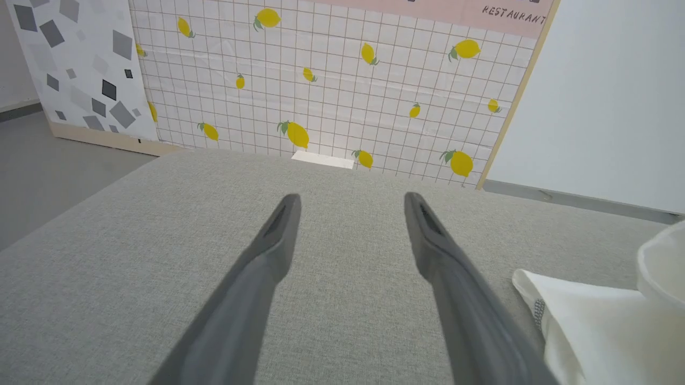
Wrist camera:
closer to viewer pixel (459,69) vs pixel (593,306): Pixel (593,306)
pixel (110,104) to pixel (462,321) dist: 1377 millimetres
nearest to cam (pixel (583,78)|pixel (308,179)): Pixel (308,179)
